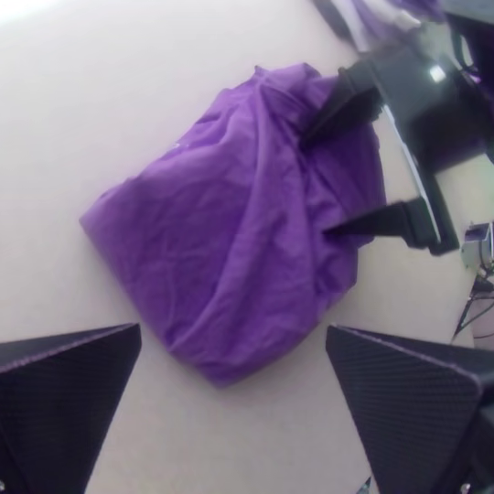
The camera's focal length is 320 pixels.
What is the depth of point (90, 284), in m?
0.227
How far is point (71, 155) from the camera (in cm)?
22.6
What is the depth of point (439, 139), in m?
0.174
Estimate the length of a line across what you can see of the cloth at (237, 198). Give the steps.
Physical size ≈ 18.4 cm
Endpoints: (184, 136), (330, 306)
Apparent size = √((330 - 184)² + (306 - 136)²) = 224 px
